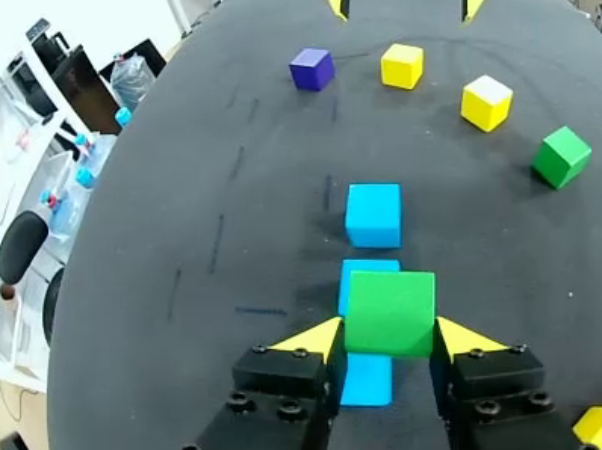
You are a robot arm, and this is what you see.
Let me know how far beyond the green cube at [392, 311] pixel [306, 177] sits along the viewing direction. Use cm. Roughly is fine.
About 14cm further away.
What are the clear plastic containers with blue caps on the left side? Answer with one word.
Bottles
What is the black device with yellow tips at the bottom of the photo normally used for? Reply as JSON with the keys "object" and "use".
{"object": "robot gripper", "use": "grasping and moving objects"}
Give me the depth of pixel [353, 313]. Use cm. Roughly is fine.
That's 11cm.
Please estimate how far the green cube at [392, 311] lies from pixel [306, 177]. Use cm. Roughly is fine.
Looks like 16cm.
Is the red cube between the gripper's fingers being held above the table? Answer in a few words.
The held cube is green, not red.
